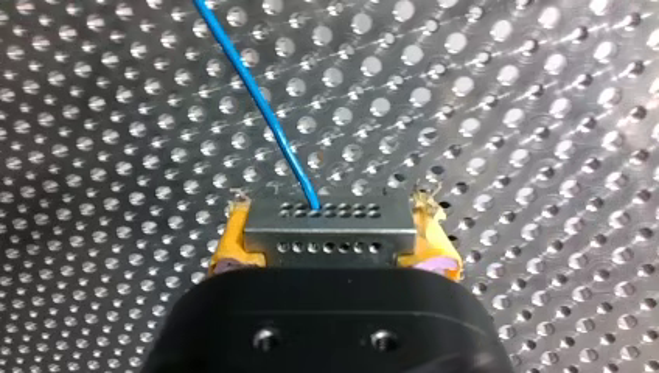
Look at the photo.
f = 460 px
As for the grey connector at 328,230 and the spot at 459,218, the farther away is the spot at 459,218.
As for the spot at 417,330 and the spot at 67,53, the farther away is the spot at 67,53.
As for the spot at 341,177 and the spot at 603,28, the farther away is the spot at 341,177.
As for the spot at 215,64 and the spot at 355,342, the farther away is the spot at 215,64.
Straight-line distance, the grey connector at 328,230 to the spot at 459,218: one hundred thirty-nine millimetres.
